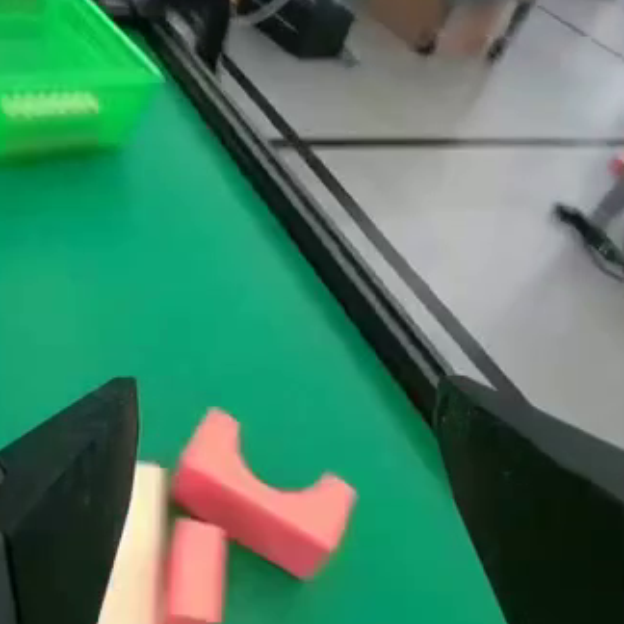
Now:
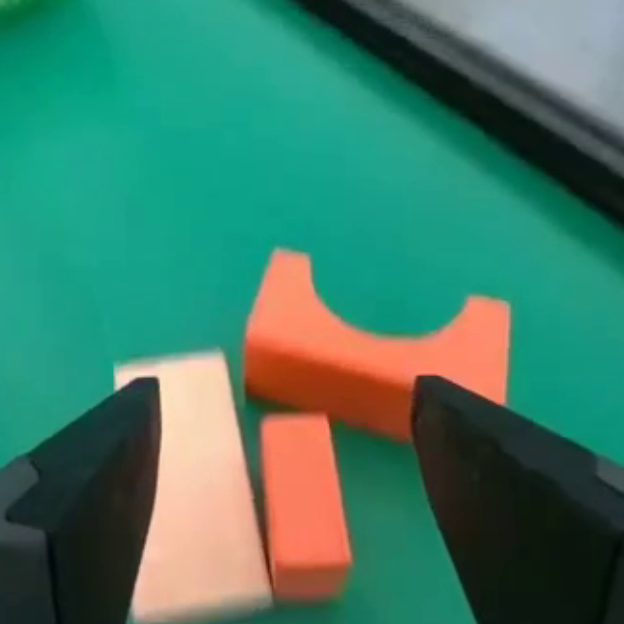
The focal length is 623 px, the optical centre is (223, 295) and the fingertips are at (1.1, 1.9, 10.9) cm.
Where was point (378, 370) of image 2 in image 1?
[262, 508]
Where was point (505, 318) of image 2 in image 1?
[348, 498]
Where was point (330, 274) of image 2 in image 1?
[247, 436]
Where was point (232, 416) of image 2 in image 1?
[157, 513]
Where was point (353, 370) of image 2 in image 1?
[246, 504]
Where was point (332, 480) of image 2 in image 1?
[220, 569]
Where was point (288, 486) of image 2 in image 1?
[188, 566]
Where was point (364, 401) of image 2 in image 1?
[249, 527]
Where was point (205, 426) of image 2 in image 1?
[140, 511]
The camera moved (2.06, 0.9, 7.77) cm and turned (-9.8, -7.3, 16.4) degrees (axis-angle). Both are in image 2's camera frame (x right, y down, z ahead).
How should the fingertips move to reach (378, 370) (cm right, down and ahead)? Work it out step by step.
Match in image 1: (262, 508)
Lens distortion: small
Corrected for the turn = (262, 508) rotated by (9.8, 7.3, -16.4) degrees = (382, 369)
Disparity in x = 382 - 378 = 4 px, too small to triangulate
Depth by eye ~ 14.8 cm
Right of the camera = (x - centre x) * depth / focal length = (378 - 223) * 14.8 / 623 = 3.7 cm
Down from the camera = (y - centre y) * depth / focal length = (370 - 295) * 14.8 / 623 = 1.8 cm
Offset = (right, down, depth) - fingertips = (3.7, 1.8, 14.8) - (1.1, 1.9, 10.9) = (2.6, -0.1, 3.9) cm
Would closing now pinch that exact spot? no
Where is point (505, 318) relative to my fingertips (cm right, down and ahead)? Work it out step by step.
Match in image 1: (348, 498)
Lens distortion: small
Corrected for the turn = (348, 498) rotated by (9.8, 7.3, -16.4) degrees = (465, 338)
Disparity in x = 465 - 505 = -40 px
Pixels from centre = 465 - 223 = 242 px
Depth = (focal length * move right - pixels from centre * move ahead) / disparity = (623 * 2.06 - 242 * 7.77) / (-40) = (1283.38 - 1880.34) / (-40) = -596.96 / (-40) = 14.9 cm
Right of the camera = (x - centre x) * depth / focal length = (505 - 223) * 14.9 / 623 = 6.7 cm
Down from the camera = (y - centre y) * depth / focal length = (318 - 295) * 14.9 / 623 = 0.6 cm
Offset = (right, down, depth) - fingertips = (6.7, 0.6, 14.9) - (1.1, 1.9, 10.9) = (5.6, -1.3, 4.0) cm
Would closing now pinch that exact spot? no
